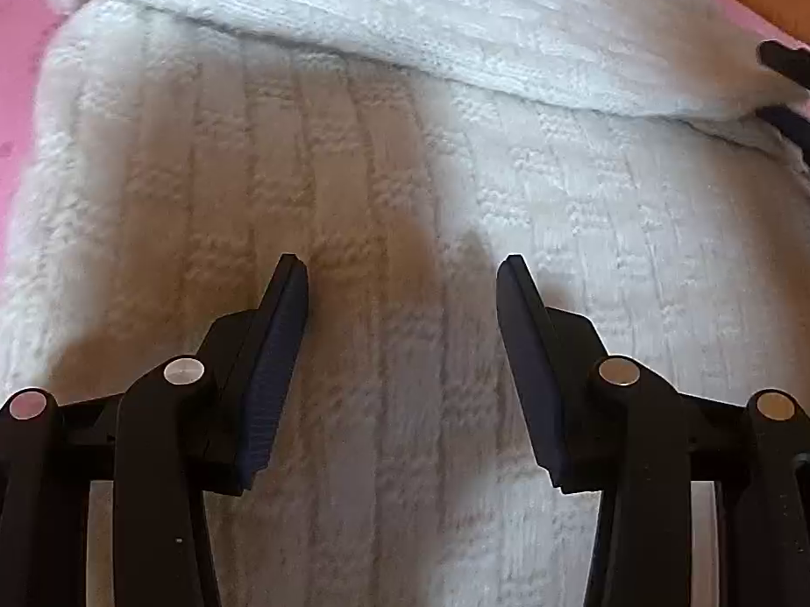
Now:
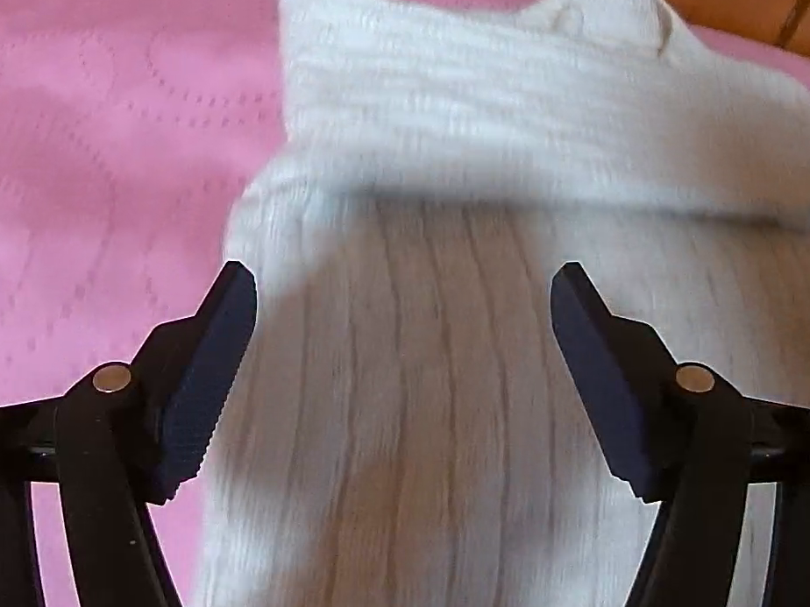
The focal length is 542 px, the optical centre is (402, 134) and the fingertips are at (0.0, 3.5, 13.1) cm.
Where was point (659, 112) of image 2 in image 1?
out of view
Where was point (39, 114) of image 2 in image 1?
out of view
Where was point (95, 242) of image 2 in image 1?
out of view
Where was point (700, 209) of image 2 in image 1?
[594, 107]
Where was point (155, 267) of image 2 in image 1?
out of view
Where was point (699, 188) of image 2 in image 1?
[600, 79]
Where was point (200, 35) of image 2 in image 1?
out of view
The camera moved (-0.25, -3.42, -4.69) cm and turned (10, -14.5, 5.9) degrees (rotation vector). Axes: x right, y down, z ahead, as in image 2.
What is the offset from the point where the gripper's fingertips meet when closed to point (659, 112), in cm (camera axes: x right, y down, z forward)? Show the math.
Match in image 1: out of view, so can't triangulate
Depth: about 31.5 cm
Right of the camera: about 16.2 cm
Down from the camera: about -1.4 cm
From the fingertips = (right, down, depth) - fingertips = (16.2, -1.4, 31.5) - (0.0, 3.5, 13.1) = (16.2, -4.9, 18.4) cm
Between the fingers? no
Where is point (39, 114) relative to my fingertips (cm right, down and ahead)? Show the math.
Match in image 1: out of view, so can't triangulate
Depth: about 25.7 cm
Right of the camera: about -20.7 cm
Down from the camera: about -1.2 cm
From the fingertips = (right, down, depth) - fingertips = (-20.7, -1.2, 25.7) - (0.0, 3.5, 13.1) = (-20.7, -4.7, 12.6) cm
Between the fingers? no
